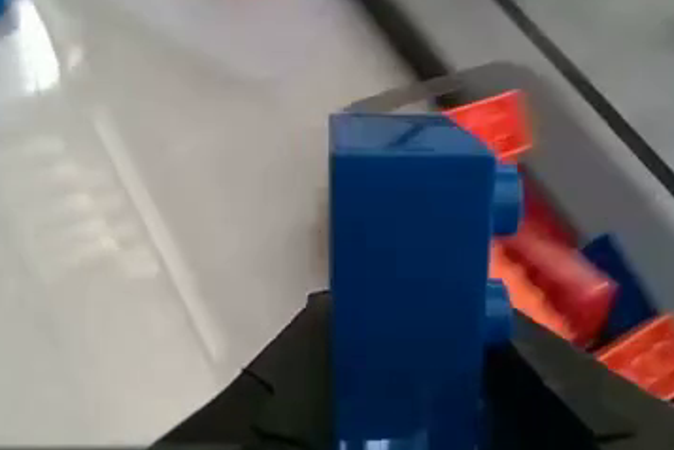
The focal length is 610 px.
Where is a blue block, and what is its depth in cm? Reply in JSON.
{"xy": [425, 195], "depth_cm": 7.5}
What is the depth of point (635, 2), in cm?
199.4
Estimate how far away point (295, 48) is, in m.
0.433
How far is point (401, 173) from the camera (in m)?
0.074
